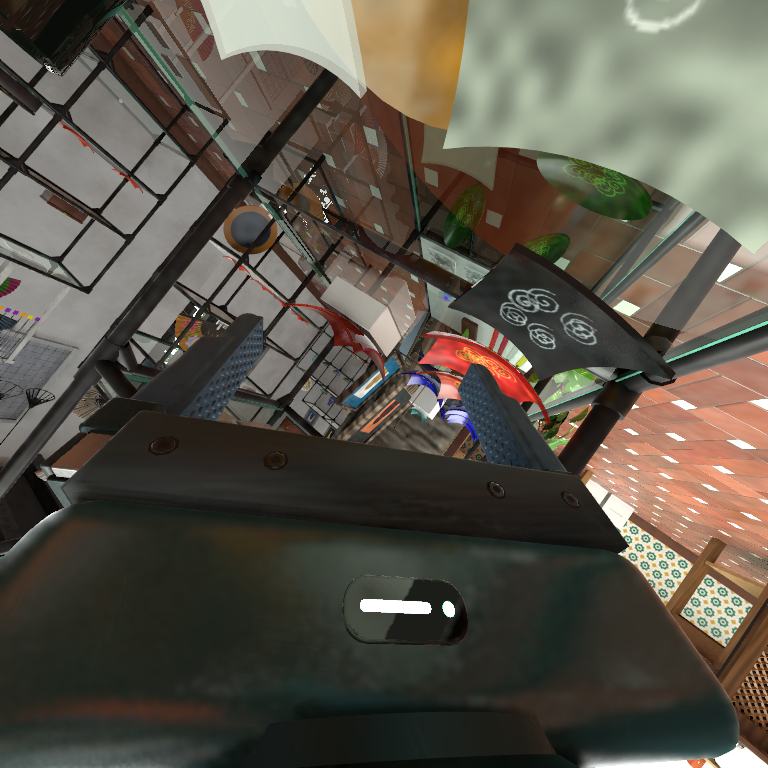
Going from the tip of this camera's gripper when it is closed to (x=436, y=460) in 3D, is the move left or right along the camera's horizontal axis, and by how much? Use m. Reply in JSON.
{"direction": "right", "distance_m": 0.021}

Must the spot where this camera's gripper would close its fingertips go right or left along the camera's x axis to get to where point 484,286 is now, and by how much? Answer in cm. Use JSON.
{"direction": "right", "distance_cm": 7.4}

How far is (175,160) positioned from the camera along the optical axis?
219.9cm

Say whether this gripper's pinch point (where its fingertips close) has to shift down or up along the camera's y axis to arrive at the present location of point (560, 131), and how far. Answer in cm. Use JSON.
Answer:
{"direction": "up", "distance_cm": 6.4}

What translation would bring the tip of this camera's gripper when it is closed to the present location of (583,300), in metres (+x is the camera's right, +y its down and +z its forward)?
(0.108, -0.027, -0.011)

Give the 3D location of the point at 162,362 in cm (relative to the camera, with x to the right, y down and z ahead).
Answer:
(-96.8, -9.4, 121.9)

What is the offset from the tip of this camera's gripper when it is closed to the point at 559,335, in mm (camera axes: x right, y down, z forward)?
(123, -17, 32)

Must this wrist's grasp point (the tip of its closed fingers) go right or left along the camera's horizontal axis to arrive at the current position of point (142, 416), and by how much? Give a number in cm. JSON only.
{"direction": "left", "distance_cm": 4.2}

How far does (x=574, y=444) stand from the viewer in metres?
0.195

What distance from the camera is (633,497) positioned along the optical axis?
283.5cm

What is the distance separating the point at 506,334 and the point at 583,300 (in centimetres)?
8.3

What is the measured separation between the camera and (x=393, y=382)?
3.882ft

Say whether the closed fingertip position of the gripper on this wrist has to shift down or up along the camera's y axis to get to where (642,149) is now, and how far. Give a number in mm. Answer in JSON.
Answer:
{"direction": "up", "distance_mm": 51}

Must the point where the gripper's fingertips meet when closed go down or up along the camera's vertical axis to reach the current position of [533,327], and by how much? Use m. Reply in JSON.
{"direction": "up", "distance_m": 0.025}

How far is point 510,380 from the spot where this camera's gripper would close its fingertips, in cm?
22.3

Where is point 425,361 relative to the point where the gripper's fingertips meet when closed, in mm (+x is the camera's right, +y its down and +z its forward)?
(66, -17, 238)

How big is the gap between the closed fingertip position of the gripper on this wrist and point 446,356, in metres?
0.237

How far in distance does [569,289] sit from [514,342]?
0.288 feet

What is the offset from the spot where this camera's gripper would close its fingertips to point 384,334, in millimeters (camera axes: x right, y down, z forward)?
(8, -63, 287)

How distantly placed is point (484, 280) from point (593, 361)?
0.286 feet
